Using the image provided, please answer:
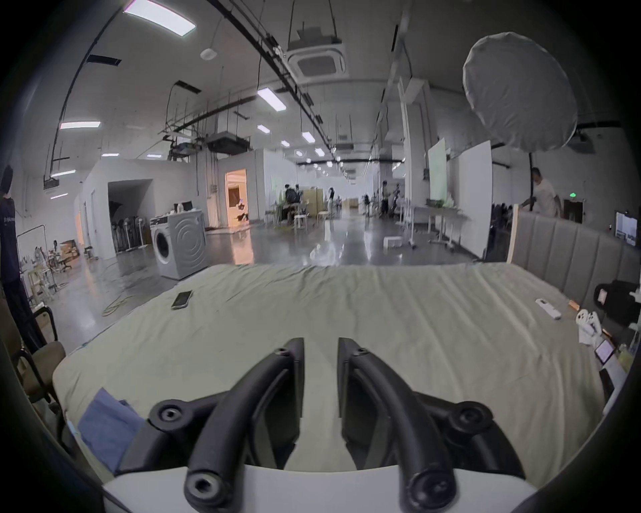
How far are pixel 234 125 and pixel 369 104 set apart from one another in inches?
199.59

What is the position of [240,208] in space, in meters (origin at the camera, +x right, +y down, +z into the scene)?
(-3.216, -1.965, 7.077)

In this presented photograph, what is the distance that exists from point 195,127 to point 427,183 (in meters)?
8.42

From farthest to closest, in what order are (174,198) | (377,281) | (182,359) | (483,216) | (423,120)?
1. (174,198)
2. (423,120)
3. (483,216)
4. (377,281)
5. (182,359)

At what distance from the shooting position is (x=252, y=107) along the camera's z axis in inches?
204.35

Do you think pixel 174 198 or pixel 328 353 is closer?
pixel 328 353

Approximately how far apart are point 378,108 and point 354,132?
1518mm

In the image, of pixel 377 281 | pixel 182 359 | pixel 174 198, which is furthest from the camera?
pixel 174 198

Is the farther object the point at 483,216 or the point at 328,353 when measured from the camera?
the point at 483,216

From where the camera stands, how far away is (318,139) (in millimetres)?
6994

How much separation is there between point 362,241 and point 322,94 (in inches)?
224.96

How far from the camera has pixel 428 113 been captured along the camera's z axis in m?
4.33

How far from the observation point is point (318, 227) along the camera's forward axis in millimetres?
5548

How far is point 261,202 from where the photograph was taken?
6812mm

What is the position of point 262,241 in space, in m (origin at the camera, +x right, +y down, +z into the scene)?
(-1.344, -0.354, 4.229)

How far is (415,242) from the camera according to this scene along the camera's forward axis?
3568 millimetres

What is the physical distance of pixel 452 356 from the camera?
0.34m

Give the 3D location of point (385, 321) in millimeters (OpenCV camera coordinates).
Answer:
(191, 190, 520)

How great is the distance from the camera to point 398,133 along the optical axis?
5777mm

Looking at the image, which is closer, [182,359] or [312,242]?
[182,359]

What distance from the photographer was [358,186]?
691.5 centimetres

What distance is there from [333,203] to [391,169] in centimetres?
265.4

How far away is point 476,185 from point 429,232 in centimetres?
217.0
